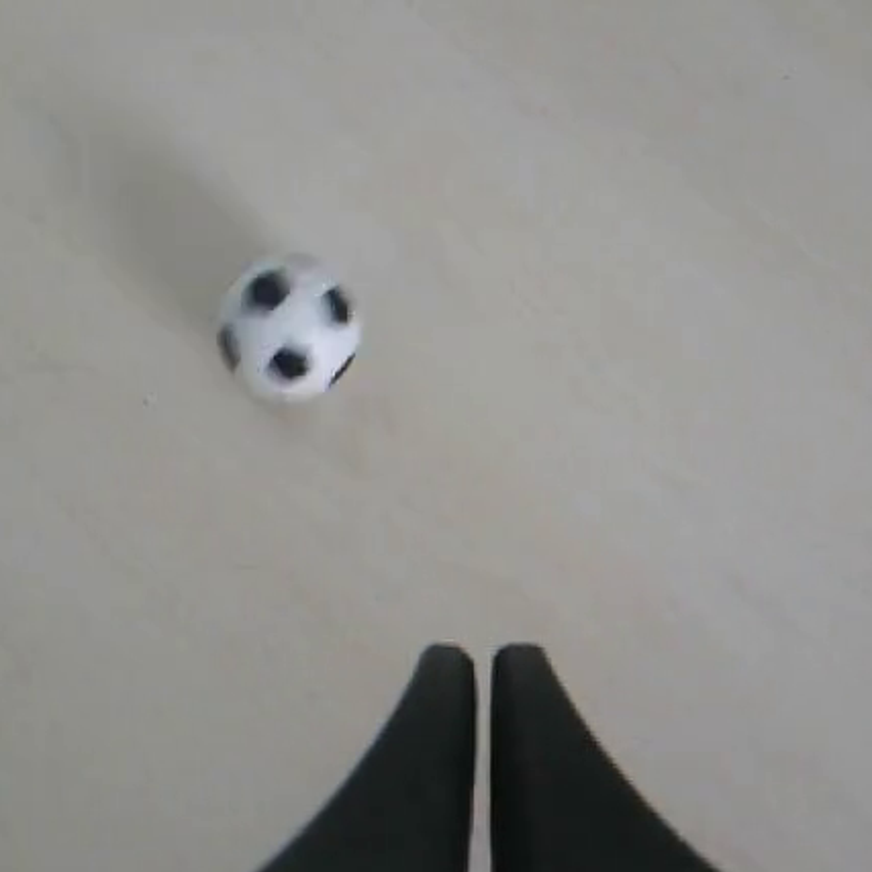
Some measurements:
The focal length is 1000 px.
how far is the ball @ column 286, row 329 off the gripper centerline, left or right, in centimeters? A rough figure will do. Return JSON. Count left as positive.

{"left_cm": 5}

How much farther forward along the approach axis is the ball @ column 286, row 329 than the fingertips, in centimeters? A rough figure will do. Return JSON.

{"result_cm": 15}

